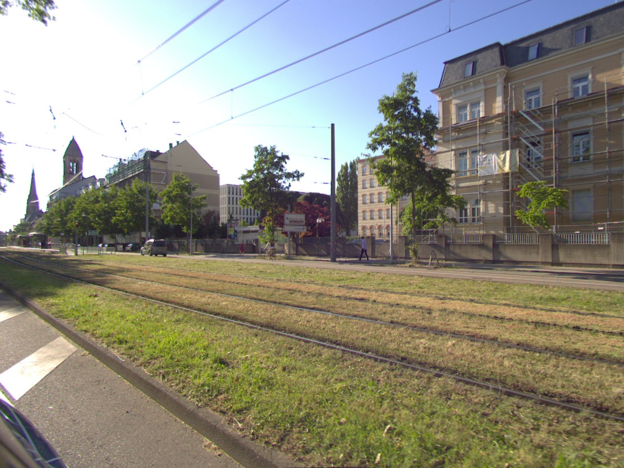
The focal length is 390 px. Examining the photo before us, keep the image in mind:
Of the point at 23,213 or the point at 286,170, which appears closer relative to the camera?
the point at 286,170

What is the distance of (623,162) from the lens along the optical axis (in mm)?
26041

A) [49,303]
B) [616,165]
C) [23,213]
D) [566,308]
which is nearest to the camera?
[566,308]

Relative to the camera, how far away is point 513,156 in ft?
97.7

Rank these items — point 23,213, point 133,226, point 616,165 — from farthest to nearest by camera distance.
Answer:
point 133,226 > point 23,213 > point 616,165

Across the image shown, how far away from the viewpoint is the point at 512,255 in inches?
914

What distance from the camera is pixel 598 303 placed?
25.7 feet

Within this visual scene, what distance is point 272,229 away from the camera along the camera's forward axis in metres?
36.1

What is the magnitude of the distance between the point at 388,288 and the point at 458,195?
26.4 m

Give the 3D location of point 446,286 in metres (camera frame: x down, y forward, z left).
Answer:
(1.51, 11.22, -3.93)

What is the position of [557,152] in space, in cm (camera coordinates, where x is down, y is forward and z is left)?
(-614, 2925, -1902)

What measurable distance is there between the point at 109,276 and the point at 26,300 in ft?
21.6

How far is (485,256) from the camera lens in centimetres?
2448

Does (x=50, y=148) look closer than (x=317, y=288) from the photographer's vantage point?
No

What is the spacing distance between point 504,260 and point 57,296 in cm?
2286

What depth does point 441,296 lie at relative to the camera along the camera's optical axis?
360 inches

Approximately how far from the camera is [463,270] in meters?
21.2

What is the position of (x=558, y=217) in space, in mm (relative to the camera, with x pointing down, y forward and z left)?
(-1251, 29113, -18980)

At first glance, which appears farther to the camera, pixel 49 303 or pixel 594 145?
pixel 594 145

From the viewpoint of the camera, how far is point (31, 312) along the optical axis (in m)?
8.06

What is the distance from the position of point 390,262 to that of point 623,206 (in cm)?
1639

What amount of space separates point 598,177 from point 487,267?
13066 millimetres

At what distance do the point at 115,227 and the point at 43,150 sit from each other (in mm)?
62910
